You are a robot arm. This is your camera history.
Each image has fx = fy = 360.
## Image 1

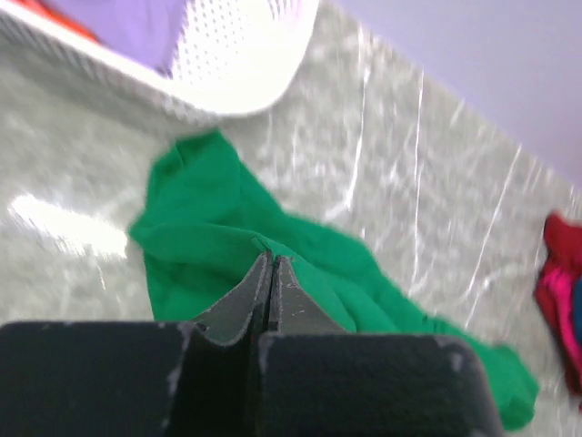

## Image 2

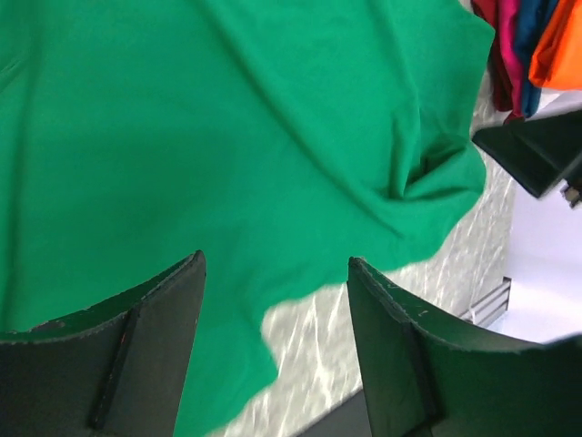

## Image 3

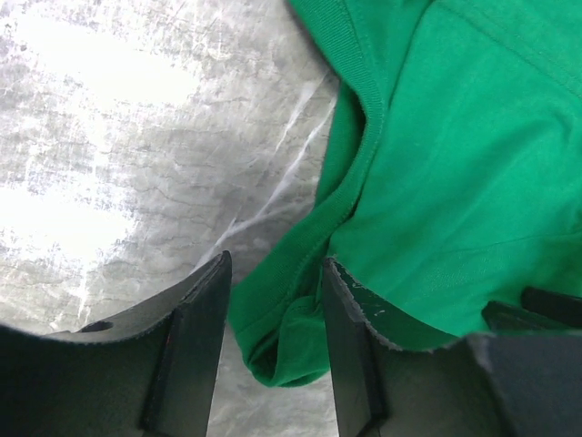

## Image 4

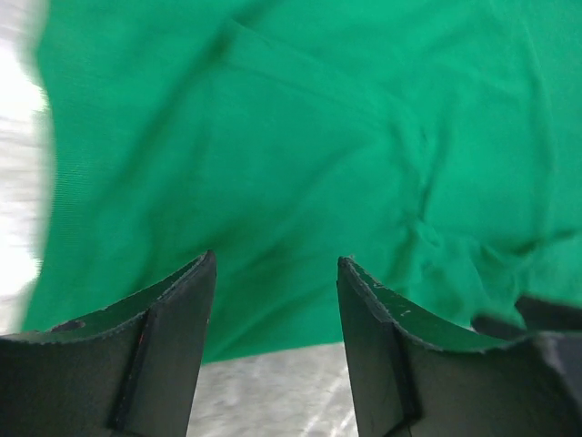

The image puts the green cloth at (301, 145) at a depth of 9in.
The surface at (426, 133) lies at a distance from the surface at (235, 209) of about 6in.
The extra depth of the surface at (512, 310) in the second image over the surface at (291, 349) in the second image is 16in.
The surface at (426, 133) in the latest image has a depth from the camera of 11in.
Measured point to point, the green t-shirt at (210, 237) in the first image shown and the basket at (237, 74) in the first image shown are 8in apart.
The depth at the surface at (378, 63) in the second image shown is 13in.
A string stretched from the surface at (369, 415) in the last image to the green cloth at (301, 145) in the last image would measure 7in.
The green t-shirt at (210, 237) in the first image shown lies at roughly 12in from the camera.
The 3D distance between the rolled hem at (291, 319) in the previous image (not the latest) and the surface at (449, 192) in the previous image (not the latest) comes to 4in.
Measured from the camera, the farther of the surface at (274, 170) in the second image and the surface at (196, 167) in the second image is the surface at (274, 170) in the second image.
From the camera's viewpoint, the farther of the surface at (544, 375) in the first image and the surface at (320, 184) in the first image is the surface at (544, 375) in the first image.
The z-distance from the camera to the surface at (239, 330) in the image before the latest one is 7in.
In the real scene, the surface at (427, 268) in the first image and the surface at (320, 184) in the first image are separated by 8in, point to point.
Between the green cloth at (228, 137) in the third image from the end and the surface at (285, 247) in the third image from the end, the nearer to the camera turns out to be the green cloth at (228, 137) in the third image from the end.
